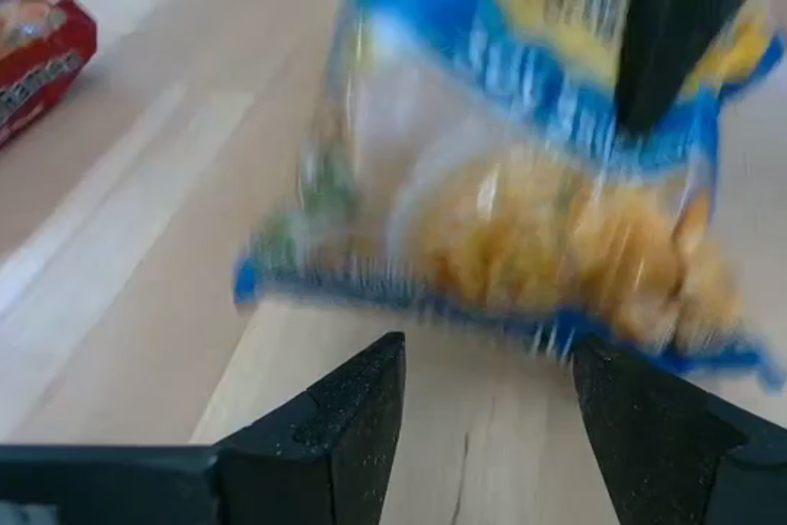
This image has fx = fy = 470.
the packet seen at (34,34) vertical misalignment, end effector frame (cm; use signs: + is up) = 8.0
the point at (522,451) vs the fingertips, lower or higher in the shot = lower
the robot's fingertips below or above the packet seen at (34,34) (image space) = below
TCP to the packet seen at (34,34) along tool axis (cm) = 11.5
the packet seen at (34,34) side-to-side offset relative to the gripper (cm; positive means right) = -17.8
